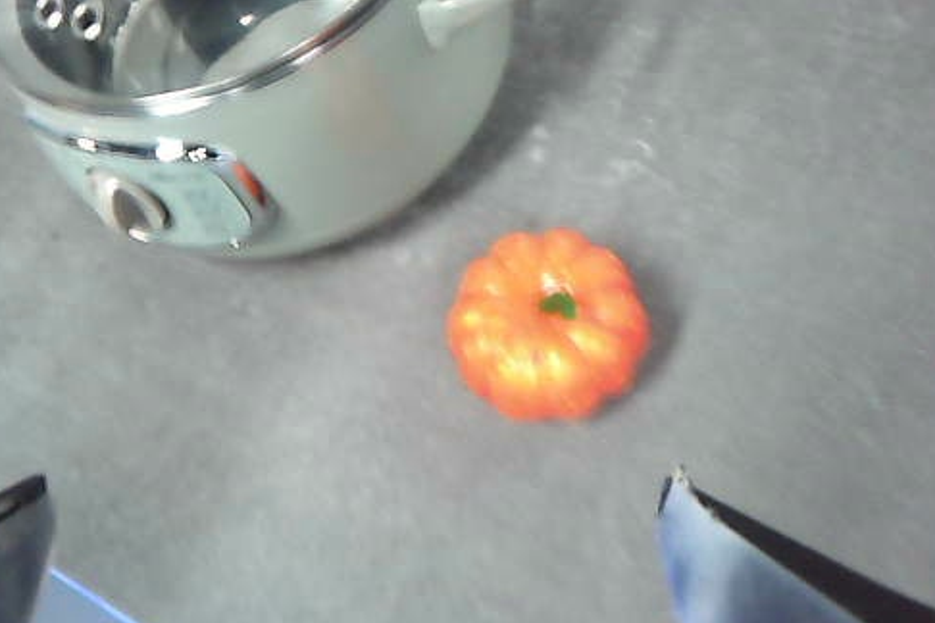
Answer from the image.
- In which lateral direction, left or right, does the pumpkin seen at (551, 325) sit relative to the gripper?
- right
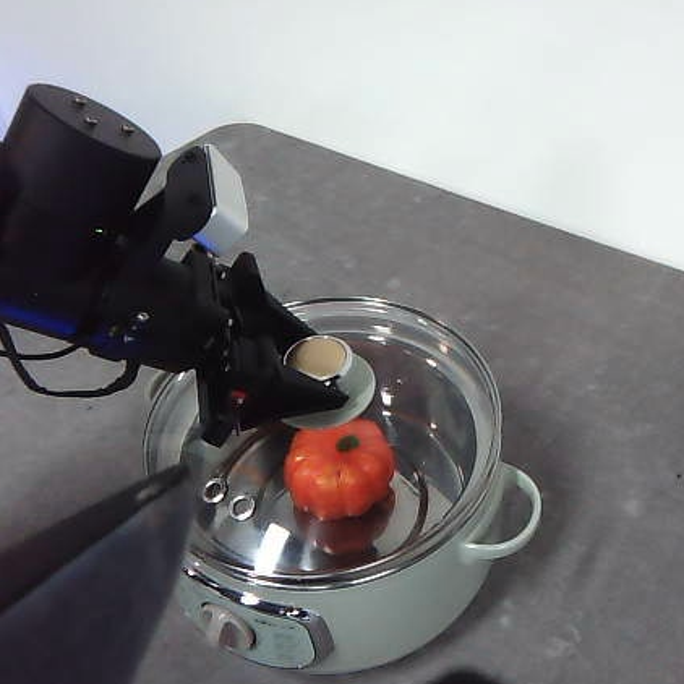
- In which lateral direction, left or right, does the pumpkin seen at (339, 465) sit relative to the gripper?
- left
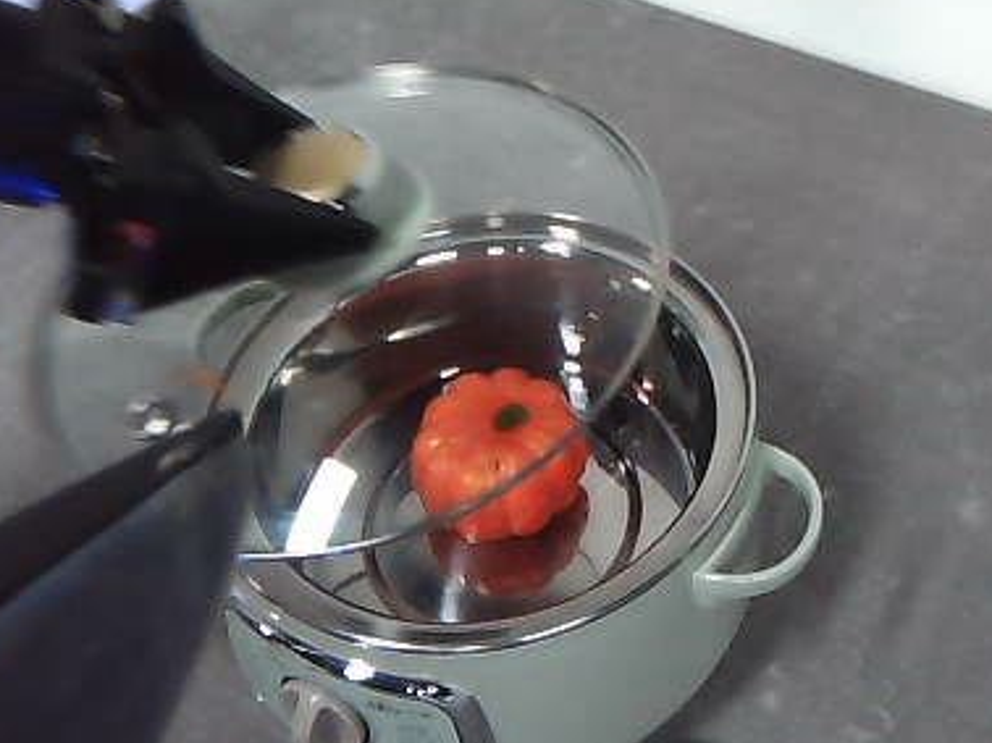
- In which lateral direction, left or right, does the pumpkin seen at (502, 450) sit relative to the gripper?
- left
